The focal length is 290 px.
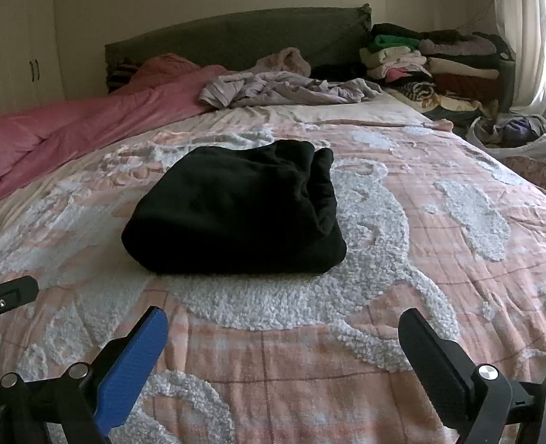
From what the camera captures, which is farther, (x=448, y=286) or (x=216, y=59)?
(x=216, y=59)

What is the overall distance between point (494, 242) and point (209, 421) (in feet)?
1.023

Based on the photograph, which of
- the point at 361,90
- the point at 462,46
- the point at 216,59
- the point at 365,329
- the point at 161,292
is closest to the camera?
the point at 365,329

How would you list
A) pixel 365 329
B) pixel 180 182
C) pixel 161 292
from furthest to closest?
pixel 180 182, pixel 161 292, pixel 365 329

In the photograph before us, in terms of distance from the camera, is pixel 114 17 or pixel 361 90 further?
pixel 114 17

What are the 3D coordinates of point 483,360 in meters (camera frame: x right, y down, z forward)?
(0.145, 0.094, 0.140)

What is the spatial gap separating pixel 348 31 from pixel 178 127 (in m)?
1.594

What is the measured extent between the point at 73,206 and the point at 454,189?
603mm

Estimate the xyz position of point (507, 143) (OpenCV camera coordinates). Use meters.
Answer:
(1.153, -0.404, 1.022)

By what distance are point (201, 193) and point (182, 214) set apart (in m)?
0.037

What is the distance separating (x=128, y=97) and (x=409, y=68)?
1486 mm

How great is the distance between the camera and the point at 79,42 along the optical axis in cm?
185.8

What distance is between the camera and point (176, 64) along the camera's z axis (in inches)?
63.74

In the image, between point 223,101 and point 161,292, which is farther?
point 223,101

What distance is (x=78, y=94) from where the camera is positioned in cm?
211.5

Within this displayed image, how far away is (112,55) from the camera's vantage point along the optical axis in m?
1.828

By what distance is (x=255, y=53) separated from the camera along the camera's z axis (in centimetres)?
176.0

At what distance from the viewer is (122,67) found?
1.786 meters

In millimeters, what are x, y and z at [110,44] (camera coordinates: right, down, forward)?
(-1407, -1534, 1826)

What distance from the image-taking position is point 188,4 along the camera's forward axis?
1.778 metres

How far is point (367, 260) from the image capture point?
0.777ft

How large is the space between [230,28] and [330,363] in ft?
7.261

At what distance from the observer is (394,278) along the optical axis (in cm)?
21.4
